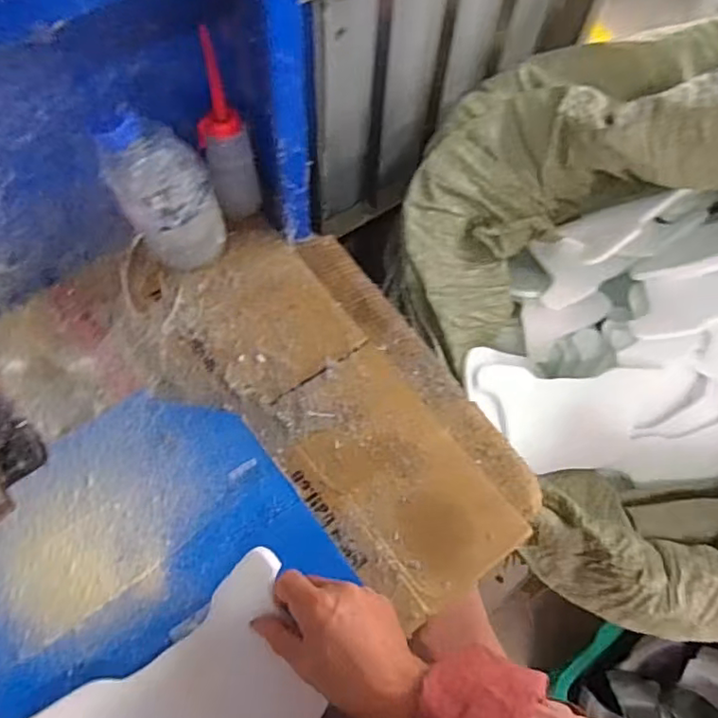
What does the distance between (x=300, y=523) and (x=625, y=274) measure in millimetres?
540

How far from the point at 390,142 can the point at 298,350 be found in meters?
0.425

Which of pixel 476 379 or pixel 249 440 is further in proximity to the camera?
pixel 476 379

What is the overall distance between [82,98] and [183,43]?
0.096 meters

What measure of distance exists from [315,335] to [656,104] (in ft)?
1.454

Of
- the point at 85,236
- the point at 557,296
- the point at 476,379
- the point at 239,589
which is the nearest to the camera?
the point at 239,589

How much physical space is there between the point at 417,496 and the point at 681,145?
47.7 centimetres

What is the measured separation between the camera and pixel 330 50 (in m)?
0.723

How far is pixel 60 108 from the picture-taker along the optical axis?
0.507 meters

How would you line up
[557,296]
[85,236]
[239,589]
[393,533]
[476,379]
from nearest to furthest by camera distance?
[239,589], [393,533], [85,236], [476,379], [557,296]

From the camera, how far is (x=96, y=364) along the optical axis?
579 mm

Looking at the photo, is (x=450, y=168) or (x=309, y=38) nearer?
(x=309, y=38)

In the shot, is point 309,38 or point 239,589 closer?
point 239,589

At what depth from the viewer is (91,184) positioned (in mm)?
567

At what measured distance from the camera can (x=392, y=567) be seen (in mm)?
505

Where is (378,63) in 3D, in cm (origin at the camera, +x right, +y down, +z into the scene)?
(2.0, -33.9, 73.1)

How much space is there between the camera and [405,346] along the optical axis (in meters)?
0.614

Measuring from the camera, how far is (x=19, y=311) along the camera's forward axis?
1.944ft

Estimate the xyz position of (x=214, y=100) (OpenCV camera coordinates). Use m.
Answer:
(-0.136, -0.235, 0.572)

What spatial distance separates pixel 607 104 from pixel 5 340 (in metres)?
0.706

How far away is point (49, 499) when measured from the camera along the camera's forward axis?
1.666 feet

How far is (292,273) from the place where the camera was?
0.635 metres

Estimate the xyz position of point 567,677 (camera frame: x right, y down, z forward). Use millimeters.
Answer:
(297, 461, 842)
